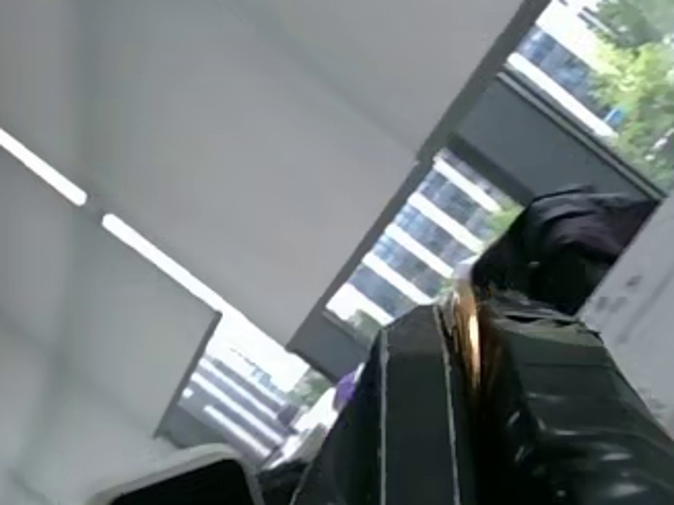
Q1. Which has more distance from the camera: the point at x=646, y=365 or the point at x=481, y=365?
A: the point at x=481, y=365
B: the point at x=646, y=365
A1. B

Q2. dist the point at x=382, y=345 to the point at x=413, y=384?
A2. 0.8 cm.

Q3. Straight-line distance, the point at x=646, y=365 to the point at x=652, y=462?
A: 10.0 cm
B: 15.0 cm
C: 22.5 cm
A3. B

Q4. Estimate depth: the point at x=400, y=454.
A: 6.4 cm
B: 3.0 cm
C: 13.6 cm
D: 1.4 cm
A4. A

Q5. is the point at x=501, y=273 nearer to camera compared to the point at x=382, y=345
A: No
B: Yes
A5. A

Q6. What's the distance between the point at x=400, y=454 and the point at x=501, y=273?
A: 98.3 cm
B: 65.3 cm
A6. A

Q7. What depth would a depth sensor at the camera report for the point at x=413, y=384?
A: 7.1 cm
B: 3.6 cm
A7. A

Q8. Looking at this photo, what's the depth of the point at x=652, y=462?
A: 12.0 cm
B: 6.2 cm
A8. B

